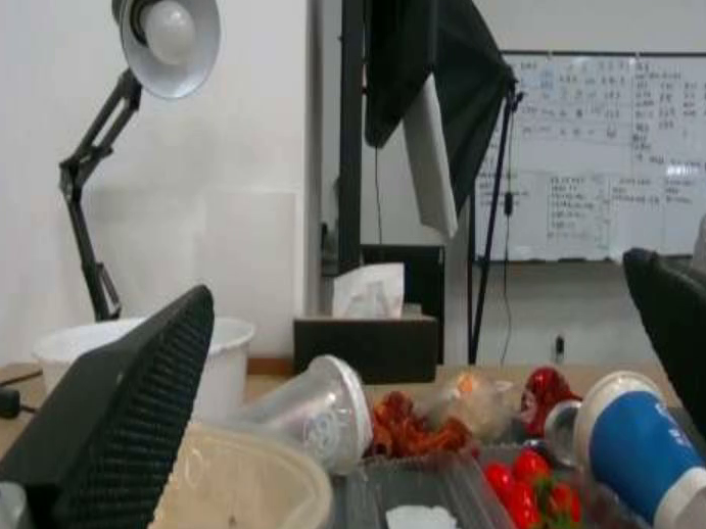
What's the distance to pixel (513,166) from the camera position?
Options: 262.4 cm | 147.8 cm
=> 262.4 cm
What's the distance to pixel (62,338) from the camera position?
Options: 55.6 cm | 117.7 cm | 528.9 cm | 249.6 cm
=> 55.6 cm
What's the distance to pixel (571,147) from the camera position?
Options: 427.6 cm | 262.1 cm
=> 262.1 cm
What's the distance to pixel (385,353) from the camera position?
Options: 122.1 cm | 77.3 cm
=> 77.3 cm
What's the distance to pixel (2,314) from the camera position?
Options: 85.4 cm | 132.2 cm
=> 85.4 cm
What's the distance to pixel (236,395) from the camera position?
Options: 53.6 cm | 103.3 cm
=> 53.6 cm
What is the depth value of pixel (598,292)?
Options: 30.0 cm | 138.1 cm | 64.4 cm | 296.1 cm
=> 296.1 cm
